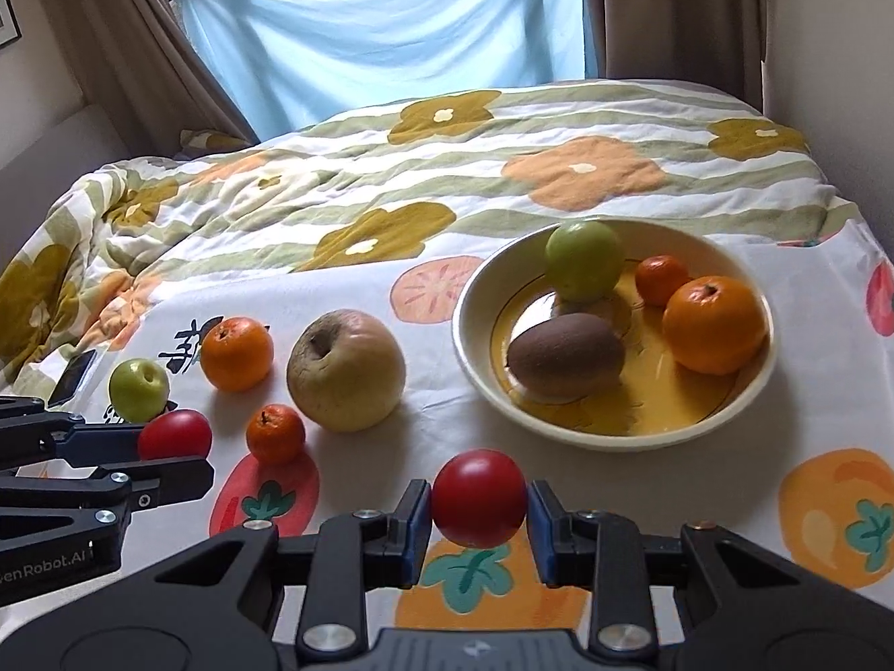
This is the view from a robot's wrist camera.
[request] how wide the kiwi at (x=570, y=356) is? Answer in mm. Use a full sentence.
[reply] The span of the kiwi at (x=570, y=356) from edge to edge is 62 mm.
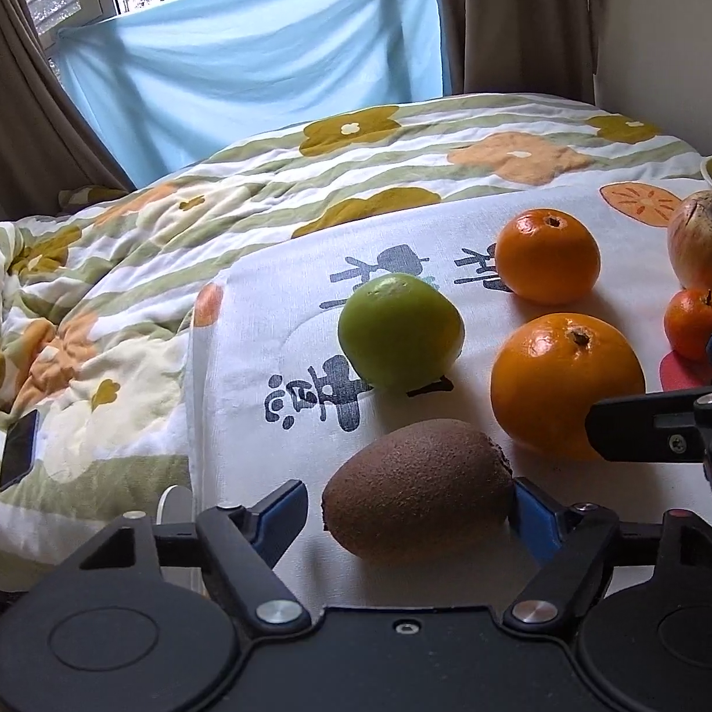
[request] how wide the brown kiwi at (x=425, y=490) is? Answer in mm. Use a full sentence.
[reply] The span of the brown kiwi at (x=425, y=490) from edge to edge is 42 mm.
